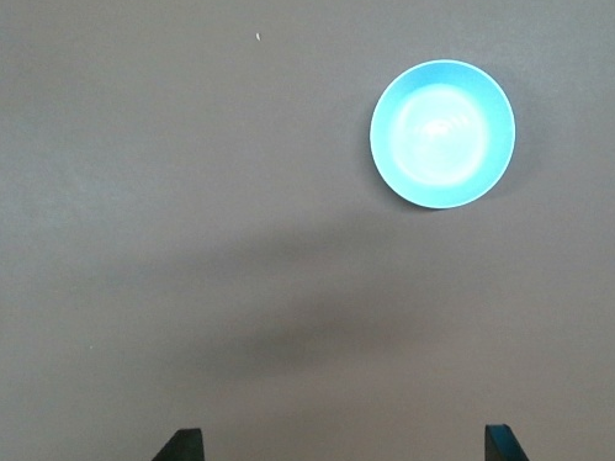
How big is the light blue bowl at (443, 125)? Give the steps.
True size ≈ 12.4 cm
Edge pixels: (442, 61), (442, 207)
Size in pixels = 207 - 61 = 146 px
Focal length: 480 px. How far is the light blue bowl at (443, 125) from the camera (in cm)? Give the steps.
Depth = focal length · true size / size in pixels = 480 · 12.4 / 146 = 40.8 cm
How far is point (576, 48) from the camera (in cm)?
40.9
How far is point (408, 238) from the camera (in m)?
0.451
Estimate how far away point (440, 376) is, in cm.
47.8
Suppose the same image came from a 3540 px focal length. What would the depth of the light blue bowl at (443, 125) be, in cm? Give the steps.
Depth = focal length · true size / size in pixels = 3540 · 12.4 / 146 = 300.7 cm
